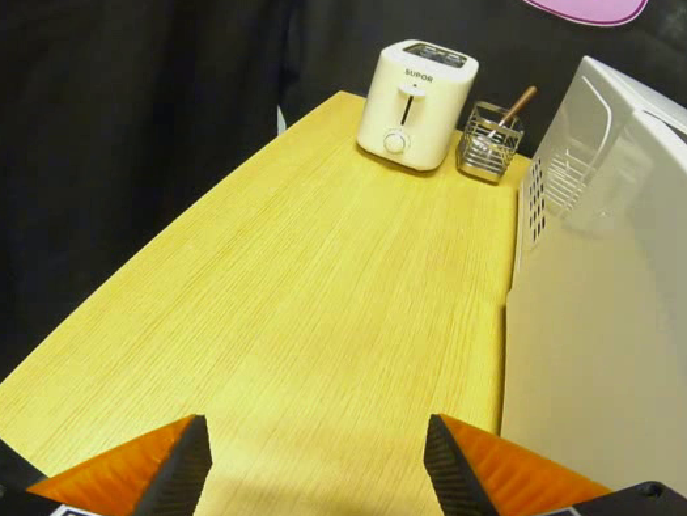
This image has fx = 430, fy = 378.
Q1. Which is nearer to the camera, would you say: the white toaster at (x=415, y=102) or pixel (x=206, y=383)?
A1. pixel (x=206, y=383)

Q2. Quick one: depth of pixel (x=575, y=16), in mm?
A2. approx. 510 millimetres

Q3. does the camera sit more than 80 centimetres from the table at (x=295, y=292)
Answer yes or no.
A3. no

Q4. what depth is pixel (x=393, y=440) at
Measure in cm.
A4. approx. 27.5 centimetres

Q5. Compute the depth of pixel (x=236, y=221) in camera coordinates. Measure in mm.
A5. approx. 408 millimetres

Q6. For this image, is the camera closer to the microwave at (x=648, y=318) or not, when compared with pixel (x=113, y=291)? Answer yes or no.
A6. yes

